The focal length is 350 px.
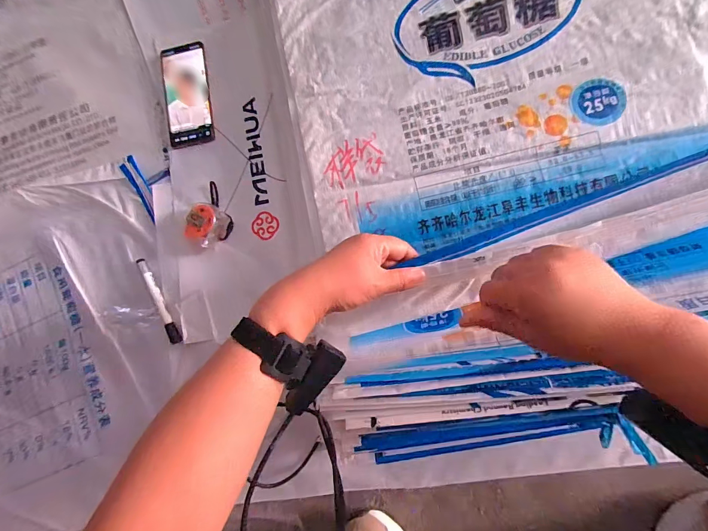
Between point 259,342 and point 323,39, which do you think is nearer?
point 259,342

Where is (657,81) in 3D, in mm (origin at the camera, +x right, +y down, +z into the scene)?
(371, -225, 426)

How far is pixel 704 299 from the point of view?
0.364 metres

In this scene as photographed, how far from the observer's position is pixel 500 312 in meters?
0.300

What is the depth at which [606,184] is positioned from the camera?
1.422 ft

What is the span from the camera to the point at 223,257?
21.10 inches

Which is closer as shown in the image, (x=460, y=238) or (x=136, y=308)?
(x=460, y=238)

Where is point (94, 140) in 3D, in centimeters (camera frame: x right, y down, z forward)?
(-43.8, -21.1, 58.9)

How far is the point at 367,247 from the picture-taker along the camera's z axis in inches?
13.24

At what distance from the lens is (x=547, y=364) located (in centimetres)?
34.8

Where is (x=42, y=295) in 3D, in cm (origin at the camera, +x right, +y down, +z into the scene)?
(-52.2, 5.0, 58.6)

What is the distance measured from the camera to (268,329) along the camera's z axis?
0.966 feet

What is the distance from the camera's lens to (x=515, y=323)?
11.64 inches

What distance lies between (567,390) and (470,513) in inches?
9.68

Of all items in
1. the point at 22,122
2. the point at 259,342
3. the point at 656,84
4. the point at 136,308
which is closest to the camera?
the point at 259,342

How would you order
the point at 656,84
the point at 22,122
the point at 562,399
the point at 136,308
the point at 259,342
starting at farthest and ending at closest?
the point at 22,122
the point at 136,308
the point at 656,84
the point at 562,399
the point at 259,342

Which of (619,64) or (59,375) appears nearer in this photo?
(619,64)

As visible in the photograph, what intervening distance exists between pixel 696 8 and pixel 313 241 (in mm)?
558

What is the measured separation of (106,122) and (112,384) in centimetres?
43.3

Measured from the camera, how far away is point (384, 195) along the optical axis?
465 millimetres

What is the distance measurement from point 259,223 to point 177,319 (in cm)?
19.5

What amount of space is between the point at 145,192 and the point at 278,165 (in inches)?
9.06

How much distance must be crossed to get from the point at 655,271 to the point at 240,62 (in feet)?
2.076
